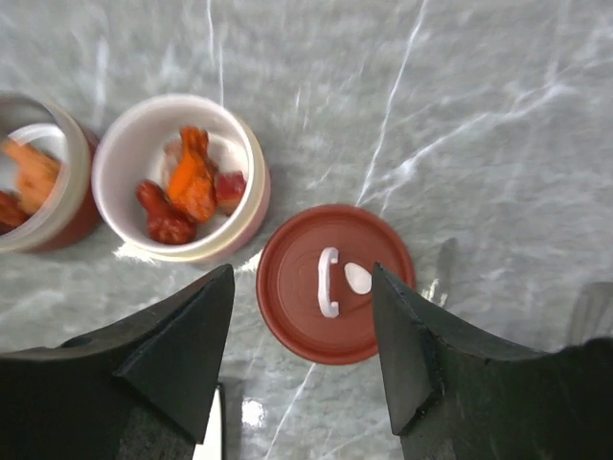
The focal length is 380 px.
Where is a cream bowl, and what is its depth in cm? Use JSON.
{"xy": [130, 150], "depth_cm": 27.1}
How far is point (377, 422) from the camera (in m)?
0.27
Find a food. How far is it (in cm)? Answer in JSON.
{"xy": [169, 225], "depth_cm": 25.1}
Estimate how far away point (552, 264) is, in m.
0.28
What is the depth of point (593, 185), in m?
0.29
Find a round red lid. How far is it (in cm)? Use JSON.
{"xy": [290, 282], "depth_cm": 27.4}
